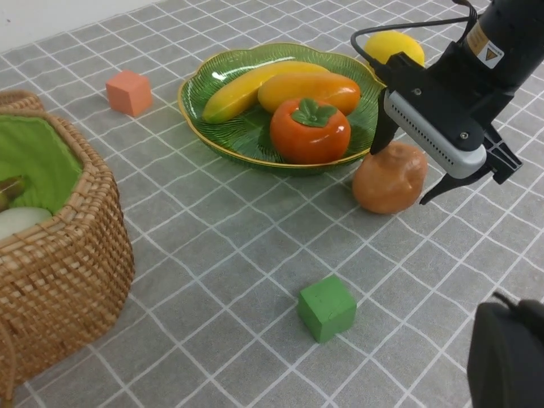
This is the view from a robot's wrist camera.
Q: Where along the depth axis is the persimmon near (309, 133), counting from the camera? Use inches.
A: About 20.3 inches.
Q: Checking: how far is the spot at (404, 270) from my camera right now? Use inches.
A: Estimated at 18.5 inches.
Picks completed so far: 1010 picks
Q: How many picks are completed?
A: 1010 picks
Q: what depth is the spot at (424, 236) at
Use inches.
A: 19.6 inches or so.
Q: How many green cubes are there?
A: Just one
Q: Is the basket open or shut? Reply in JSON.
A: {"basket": "open"}
Q: I need to know: is the spot at (358, 377) nearer the camera than the spot at (405, 254) is?
A: yes
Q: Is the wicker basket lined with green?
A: Yes, it is.
